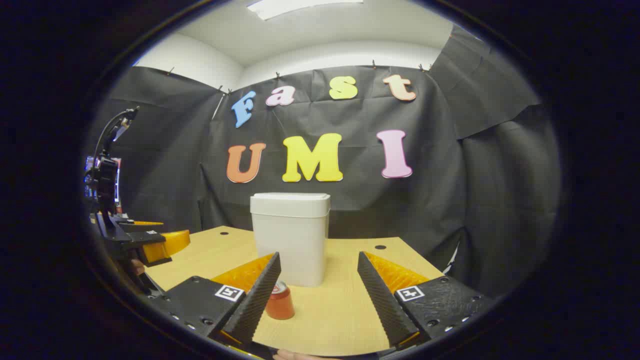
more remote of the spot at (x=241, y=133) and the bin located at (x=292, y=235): The spot at (x=241, y=133)
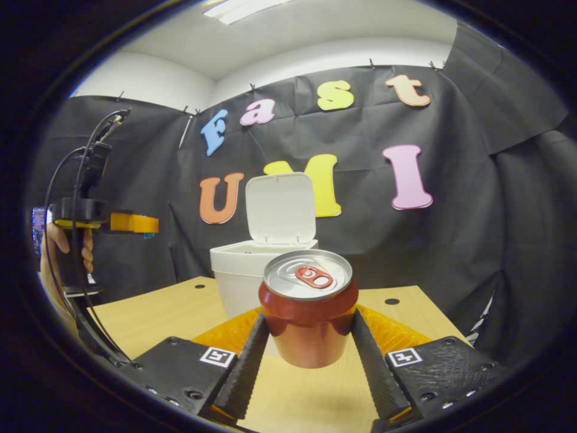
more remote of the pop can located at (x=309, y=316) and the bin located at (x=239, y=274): The bin
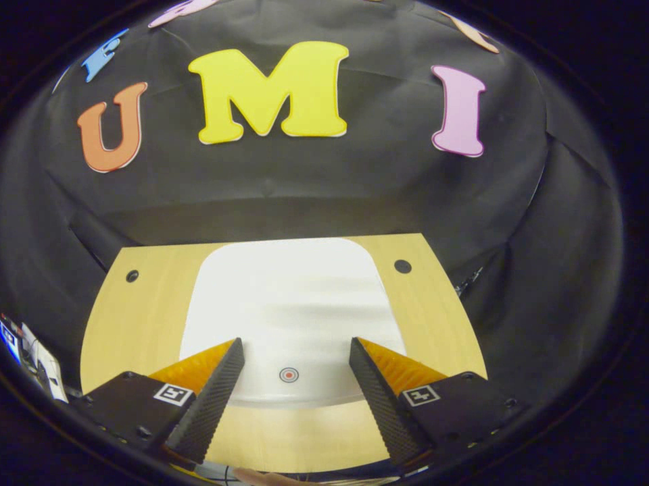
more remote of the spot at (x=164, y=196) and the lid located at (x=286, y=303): The spot at (x=164, y=196)
